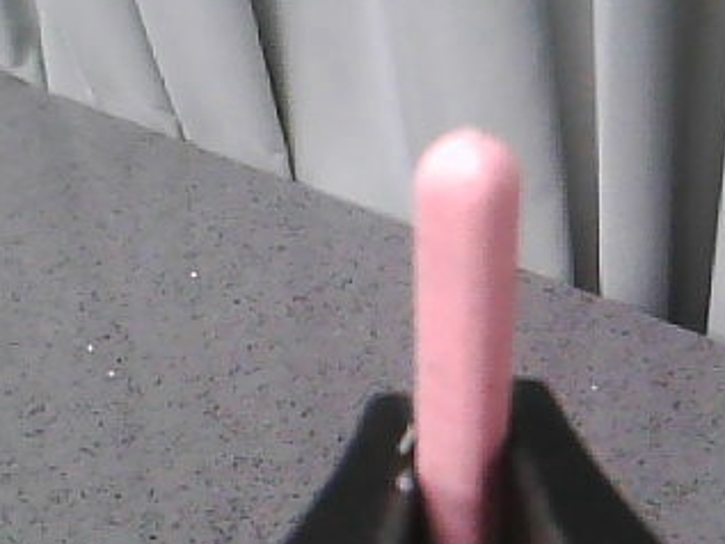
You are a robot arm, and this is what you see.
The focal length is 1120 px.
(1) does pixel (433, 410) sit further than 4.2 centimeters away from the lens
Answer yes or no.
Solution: yes
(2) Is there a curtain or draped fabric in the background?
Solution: Yes, pale folded fabric hangs along the back.
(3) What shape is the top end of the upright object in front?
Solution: Rounded, like a dome
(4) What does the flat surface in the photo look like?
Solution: Grey with dark speckles
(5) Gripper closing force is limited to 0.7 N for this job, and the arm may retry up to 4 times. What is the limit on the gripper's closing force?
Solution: The closing force is limited to 0.7 N.
